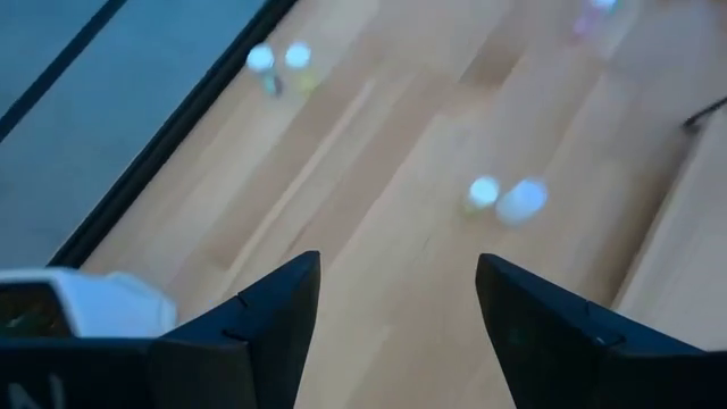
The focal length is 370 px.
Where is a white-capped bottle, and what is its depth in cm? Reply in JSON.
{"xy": [520, 203], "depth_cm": 35.8}
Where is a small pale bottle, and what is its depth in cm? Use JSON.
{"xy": [261, 57], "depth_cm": 40.6}
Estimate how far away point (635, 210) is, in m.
0.408
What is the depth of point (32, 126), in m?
1.484
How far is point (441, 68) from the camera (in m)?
0.459
